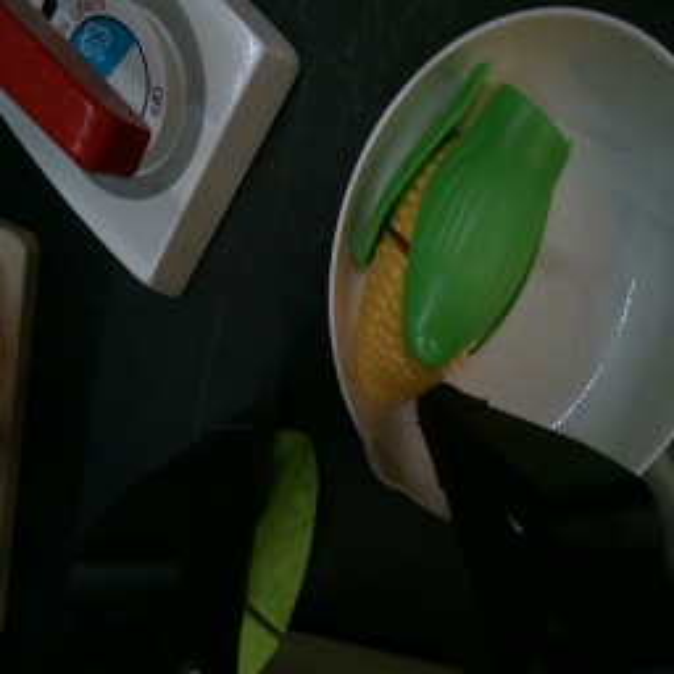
**I need to know which of the surface at column 156, row 575 and the surface at column 196, row 338 is farther from the camera.**
The surface at column 196, row 338

**Looking at this photo, what's the depth of the surface at column 56, row 330?**
Approximately 16.3 cm

**does the surface at column 343, row 98 sit further than 8 cm away from the lens**
Yes

**distance camera the surface at column 167, row 417**
Approximately 16.7 cm

**Need to know the nearer one: the surface at column 346, row 541 or the surface at column 85, row 135.**
The surface at column 85, row 135

**What is the Euclidean distance between the surface at column 85, row 135 and the surface at column 343, row 98?**
Approximately 8.3 cm

